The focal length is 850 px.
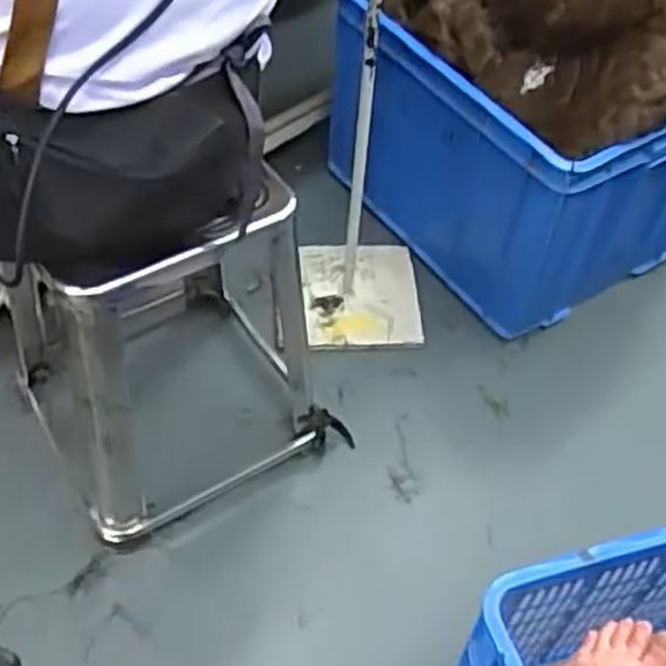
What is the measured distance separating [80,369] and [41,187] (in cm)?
77.1

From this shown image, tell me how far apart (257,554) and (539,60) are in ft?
2.804

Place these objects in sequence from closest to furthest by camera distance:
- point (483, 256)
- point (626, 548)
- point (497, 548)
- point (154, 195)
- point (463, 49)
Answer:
1. point (154, 195)
2. point (626, 548)
3. point (497, 548)
4. point (463, 49)
5. point (483, 256)

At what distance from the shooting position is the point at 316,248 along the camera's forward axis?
5.325 feet

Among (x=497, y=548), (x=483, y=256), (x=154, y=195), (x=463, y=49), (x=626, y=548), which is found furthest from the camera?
(x=483, y=256)

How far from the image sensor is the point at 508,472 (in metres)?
1.338

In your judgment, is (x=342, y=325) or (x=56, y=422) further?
(x=342, y=325)

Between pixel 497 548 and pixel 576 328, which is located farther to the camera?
pixel 576 328

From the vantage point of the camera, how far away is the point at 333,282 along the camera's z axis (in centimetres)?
155.7

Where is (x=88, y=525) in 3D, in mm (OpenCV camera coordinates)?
(-353, 279, 1230)

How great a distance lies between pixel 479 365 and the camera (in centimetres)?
145.9

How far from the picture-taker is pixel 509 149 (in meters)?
1.306

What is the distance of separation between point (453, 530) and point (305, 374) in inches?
14.29

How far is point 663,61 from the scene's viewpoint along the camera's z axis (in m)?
1.191

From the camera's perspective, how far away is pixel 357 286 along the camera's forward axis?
1.547 m

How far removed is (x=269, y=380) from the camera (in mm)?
1435

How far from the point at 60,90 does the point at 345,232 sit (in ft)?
3.207

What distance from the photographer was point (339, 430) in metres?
1.339

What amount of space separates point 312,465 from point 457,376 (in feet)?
1.004

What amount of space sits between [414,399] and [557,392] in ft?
0.892

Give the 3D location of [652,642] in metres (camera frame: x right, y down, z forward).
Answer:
(0.299, 0.290, 0.781)

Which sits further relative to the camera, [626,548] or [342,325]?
[342,325]

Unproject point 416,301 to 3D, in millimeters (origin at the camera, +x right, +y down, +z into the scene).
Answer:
(155, -59, 1563)
